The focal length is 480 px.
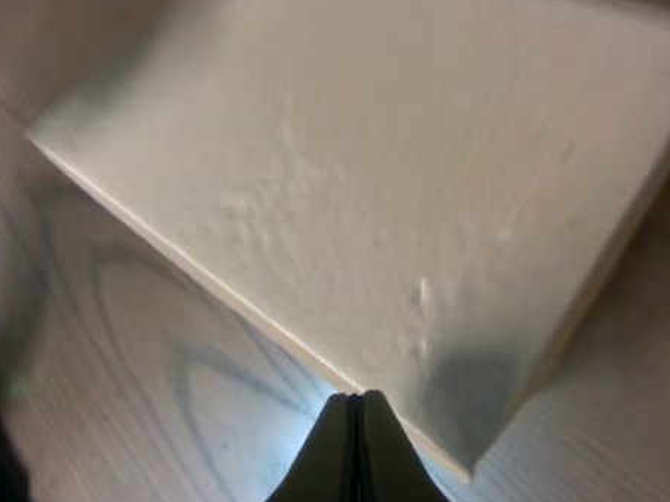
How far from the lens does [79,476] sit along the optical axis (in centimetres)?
33.9

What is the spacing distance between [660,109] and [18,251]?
449 millimetres

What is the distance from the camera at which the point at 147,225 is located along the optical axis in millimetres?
168

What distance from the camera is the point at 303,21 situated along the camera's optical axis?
0.591 ft

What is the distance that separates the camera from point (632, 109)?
0.433ft

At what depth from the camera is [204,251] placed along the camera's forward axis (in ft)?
0.524

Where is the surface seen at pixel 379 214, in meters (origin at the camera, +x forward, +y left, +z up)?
(0.150, -0.014, 0.011)

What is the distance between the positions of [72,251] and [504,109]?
0.346 metres

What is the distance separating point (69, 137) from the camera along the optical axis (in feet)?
0.623

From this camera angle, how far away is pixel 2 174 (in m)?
0.434

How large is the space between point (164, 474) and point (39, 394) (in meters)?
0.133

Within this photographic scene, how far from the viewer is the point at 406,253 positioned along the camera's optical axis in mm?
145

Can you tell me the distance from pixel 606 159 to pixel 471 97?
45 millimetres

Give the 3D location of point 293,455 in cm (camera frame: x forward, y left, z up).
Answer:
(27.1, 2.3, -11.4)

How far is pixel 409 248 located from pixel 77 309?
0.309 metres

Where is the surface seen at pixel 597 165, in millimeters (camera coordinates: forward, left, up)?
(132, -75, 24)

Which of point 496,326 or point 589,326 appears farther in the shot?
point 589,326

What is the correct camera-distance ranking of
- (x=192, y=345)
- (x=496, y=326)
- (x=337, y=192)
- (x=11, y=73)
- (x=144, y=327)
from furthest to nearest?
(x=11, y=73) → (x=144, y=327) → (x=192, y=345) → (x=337, y=192) → (x=496, y=326)

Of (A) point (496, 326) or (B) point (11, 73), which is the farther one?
(B) point (11, 73)

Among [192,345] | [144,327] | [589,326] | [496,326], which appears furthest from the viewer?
[144,327]

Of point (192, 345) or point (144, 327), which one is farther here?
point (144, 327)

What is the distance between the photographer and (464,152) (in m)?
0.147

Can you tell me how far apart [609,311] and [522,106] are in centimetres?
12.1
